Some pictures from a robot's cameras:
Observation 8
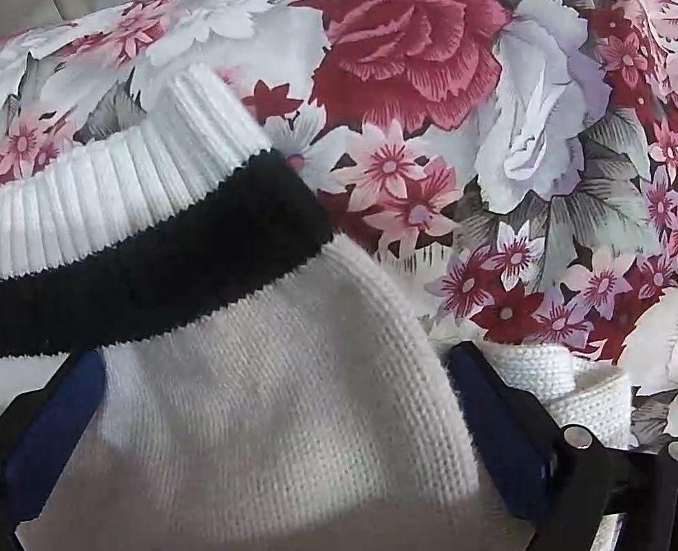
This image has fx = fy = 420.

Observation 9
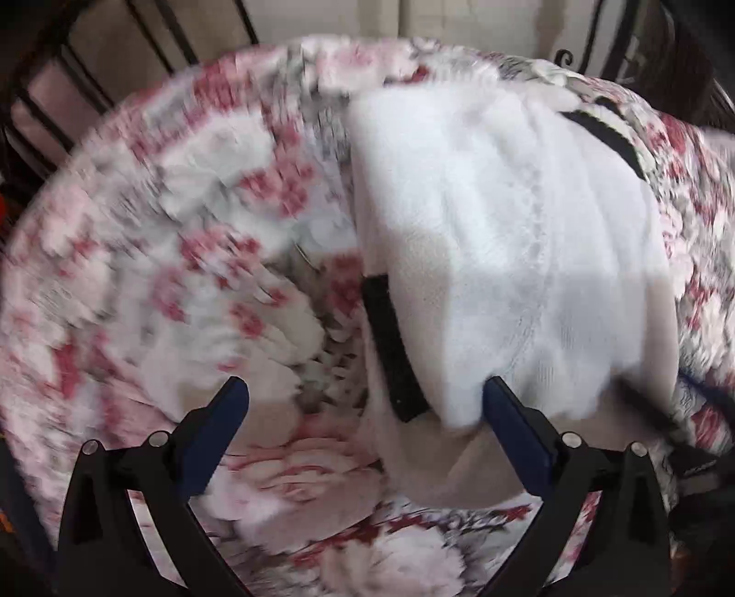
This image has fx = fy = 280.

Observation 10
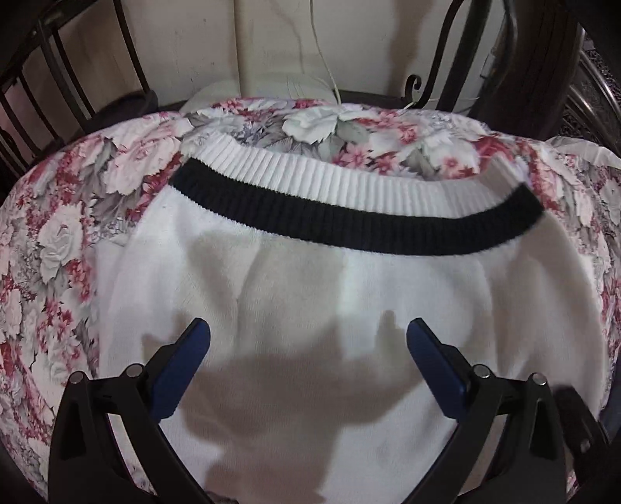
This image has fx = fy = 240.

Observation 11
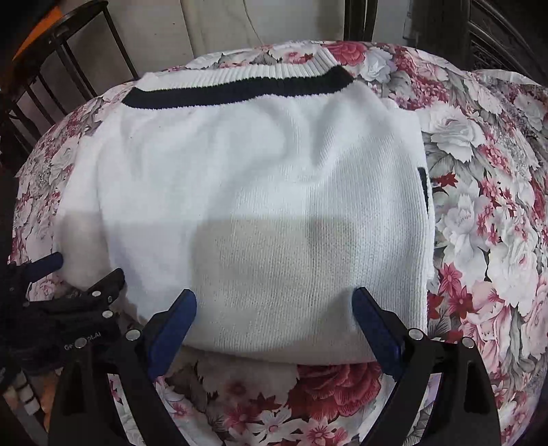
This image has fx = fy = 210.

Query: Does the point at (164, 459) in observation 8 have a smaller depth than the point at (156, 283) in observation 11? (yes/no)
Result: Yes.
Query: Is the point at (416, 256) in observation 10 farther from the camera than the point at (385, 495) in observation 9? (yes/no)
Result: Yes.
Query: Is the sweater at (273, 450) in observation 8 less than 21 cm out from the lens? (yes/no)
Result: Yes.
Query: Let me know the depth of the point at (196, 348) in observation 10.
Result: 9 cm.
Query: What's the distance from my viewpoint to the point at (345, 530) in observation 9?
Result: 11 cm.
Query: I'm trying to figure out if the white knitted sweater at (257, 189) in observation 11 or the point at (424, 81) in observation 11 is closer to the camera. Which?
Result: The white knitted sweater at (257, 189) in observation 11.
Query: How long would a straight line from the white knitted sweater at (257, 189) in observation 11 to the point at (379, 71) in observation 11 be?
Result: 19 cm.
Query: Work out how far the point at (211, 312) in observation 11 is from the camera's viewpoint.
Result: 11 cm.
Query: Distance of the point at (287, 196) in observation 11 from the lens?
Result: 12 cm.
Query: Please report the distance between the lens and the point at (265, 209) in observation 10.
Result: 15 cm.
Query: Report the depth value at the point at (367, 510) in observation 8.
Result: 8 cm.
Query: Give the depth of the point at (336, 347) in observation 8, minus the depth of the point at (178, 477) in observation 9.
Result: 4 cm.
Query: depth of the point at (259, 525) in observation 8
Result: 8 cm.
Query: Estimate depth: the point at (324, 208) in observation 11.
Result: 11 cm.
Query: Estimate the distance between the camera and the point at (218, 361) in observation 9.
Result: 13 cm.
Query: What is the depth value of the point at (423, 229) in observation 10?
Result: 14 cm.
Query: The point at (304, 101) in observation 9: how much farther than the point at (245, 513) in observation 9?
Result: 5 cm.
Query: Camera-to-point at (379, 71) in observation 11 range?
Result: 15 cm.
